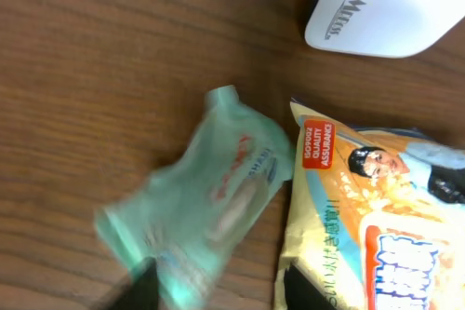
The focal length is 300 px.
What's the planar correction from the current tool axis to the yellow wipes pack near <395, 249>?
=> It's 9.3cm right and 3.5cm down.
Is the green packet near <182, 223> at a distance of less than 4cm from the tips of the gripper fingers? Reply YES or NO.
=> NO
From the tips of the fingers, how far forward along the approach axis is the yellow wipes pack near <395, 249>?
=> 5.1cm forward.
